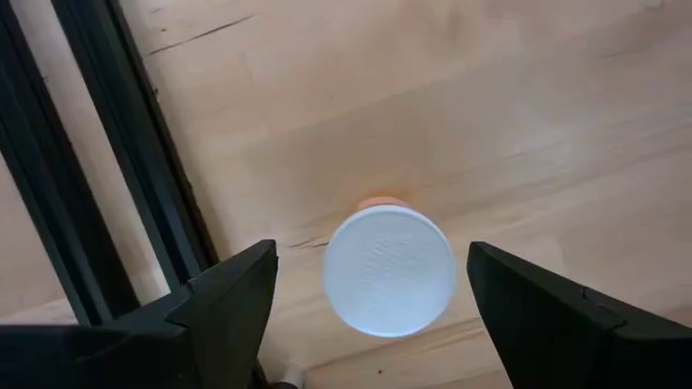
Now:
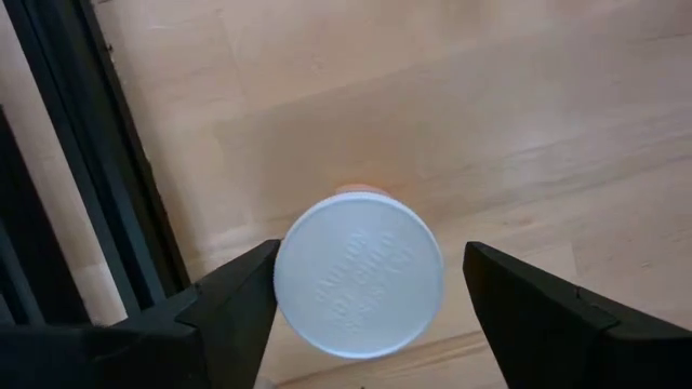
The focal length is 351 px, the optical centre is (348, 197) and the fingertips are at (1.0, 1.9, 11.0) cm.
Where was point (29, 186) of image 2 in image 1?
[91, 202]
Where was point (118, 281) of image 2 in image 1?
[170, 283]
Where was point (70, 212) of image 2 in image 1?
[128, 225]
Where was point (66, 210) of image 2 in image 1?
[124, 224]
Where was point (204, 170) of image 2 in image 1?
[237, 187]
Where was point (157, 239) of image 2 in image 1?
[200, 246]
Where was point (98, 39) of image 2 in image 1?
[147, 85]
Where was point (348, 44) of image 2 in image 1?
[355, 74]
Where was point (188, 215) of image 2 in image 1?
[225, 225]
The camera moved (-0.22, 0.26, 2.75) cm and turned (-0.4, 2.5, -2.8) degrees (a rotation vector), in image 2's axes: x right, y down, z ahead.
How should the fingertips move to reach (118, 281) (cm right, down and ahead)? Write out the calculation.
In image 1: (170, 283)
Lens distortion: small
Corrected for the turn = (170, 283) rotated by (0.4, -2.5, 2.8) degrees = (147, 273)
Disparity in x = 147 - 118 = 29 px
Pixels from centre = 147 - 348 = -201 px
Depth = (focal length × move right - pixels from centre × move ahead) / disparity = (351 × (-0.22) - (-201) × 2.75) / 29 = (-77.22 - (-552.75)) / 29 = 475.53 / 29 = 16.4 cm
Right of the camera ≈ -10.9 cm
Down from the camera ≈ 4.0 cm
From the fingertips = (right, down, depth) - fingertips = (-10.9, 4.0, 16.4) - (1.0, 1.9, 11.0) = (-11.9, 2.1, 5.4) cm
Between the fingers? no
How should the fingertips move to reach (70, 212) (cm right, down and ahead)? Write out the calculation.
In image 1: (128, 225)
Lens distortion: small
Corrected for the turn = (128, 225) rotated by (0.4, -2.5, 2.8) degrees = (105, 212)
Disparity in x = 105 - 70 = 35 px
Pixels from centre = 105 - 348 = -243 px
Depth = (focal length × move right - pixels from centre × move ahead) / disparity = (351 × (-0.22) - (-243) × 2.75) / 35 = (-77.22 - (-668.25)) / 35 = 591.03 / 35 = 16.9 cm
Right of the camera = (x - centre x) × depth / focal length = (70 - 348) × 16.9 / 351 = -13.4 cm
Down from the camera = (y - centre y) × depth / focal length = (212 - 197) × 16.9 / 351 = 0.7 cm
From the fingertips = (right, down, depth) - fingertips = (-13.4, 0.7, 16.9) - (1.0, 1.9, 11.0) = (-14.4, -1.2, 5.9) cm
Between the fingers? no
